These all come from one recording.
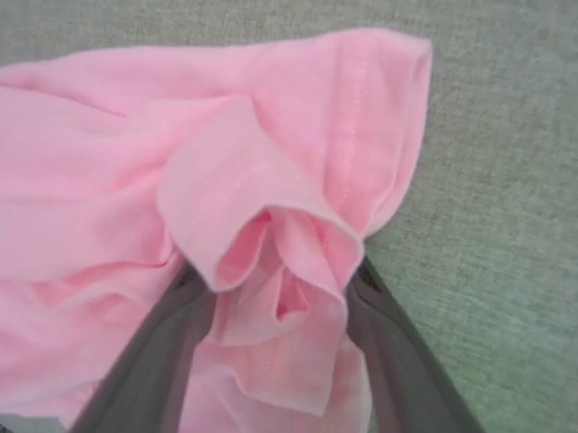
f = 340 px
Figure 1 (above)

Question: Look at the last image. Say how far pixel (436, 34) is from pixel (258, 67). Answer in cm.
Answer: 4.5 centimeters

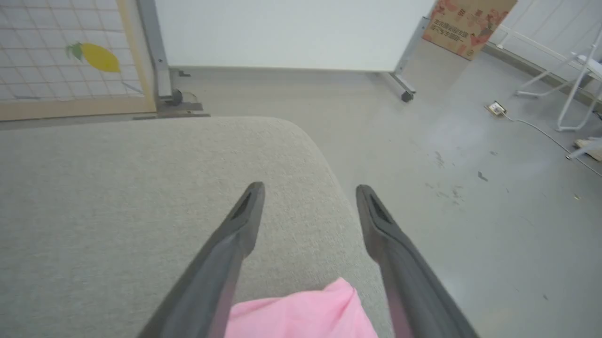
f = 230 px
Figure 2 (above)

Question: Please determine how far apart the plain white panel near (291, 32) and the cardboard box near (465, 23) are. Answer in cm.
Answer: 160.0 centimeters

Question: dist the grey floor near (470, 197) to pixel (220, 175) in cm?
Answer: 102.7 centimeters

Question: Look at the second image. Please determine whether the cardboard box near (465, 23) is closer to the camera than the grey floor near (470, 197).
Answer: no

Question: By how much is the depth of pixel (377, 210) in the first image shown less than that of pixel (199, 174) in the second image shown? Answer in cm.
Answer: 21.8 centimeters

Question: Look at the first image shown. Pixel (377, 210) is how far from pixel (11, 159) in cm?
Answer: 11.7 centimeters

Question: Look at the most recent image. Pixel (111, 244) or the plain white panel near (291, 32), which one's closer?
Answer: pixel (111, 244)

